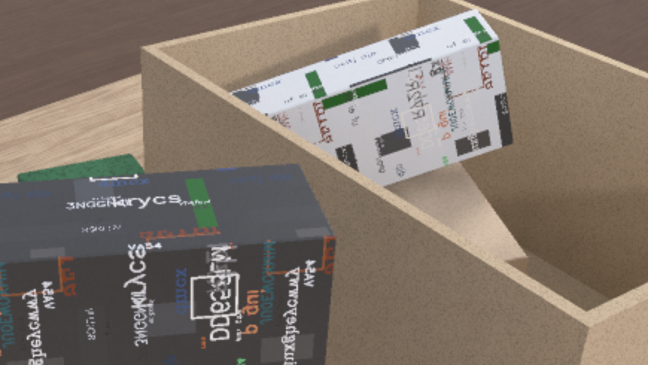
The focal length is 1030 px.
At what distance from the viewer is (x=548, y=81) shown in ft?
2.505

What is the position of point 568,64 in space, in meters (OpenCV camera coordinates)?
(0.169, -0.081, 0.747)

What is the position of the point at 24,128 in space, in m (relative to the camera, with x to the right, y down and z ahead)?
(-0.285, -0.052, 0.962)

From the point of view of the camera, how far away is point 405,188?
71.4 cm

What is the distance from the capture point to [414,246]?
52.6 centimetres

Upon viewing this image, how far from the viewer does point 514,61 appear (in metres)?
0.784

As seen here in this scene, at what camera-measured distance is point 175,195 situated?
41.1 centimetres

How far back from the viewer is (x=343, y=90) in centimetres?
65.6

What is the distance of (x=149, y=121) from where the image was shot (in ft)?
2.362

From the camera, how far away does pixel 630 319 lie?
1.543 ft

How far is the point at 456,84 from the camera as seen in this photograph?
673mm

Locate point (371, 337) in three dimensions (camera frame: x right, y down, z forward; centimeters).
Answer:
(2.7, 8.7, 57.6)
